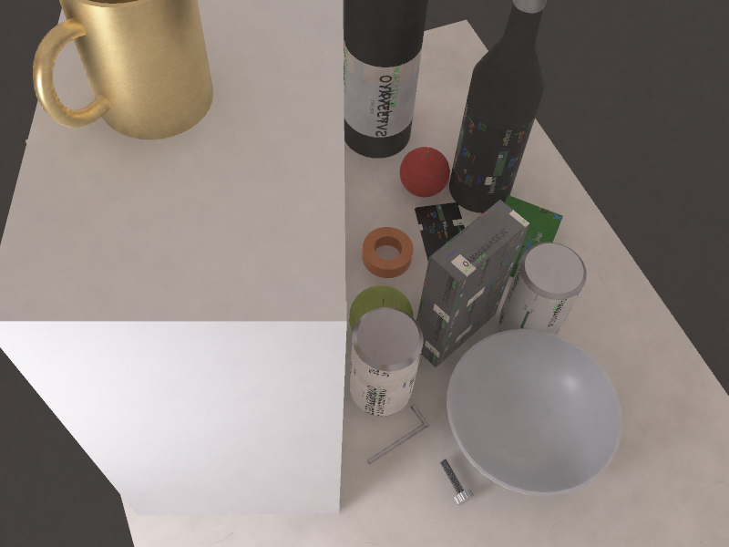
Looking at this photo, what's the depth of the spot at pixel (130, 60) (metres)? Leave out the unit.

0.427

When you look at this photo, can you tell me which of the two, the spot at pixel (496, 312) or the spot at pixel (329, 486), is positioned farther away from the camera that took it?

spot at pixel (496, 312)

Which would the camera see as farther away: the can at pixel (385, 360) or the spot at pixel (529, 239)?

spot at pixel (529, 239)

